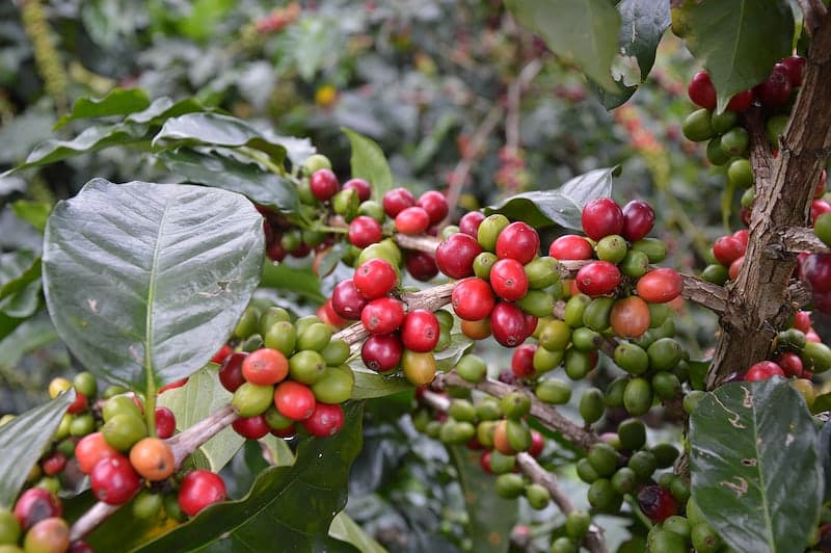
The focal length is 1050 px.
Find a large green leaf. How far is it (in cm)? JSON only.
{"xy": [150, 277], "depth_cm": 32.8}
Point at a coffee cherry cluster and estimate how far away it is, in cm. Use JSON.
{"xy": [287, 375], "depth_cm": 31.8}
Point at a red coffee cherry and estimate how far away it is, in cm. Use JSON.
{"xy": [114, 480], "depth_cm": 28.2}
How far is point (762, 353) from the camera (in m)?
0.362
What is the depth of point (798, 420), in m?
0.311
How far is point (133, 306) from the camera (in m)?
0.320
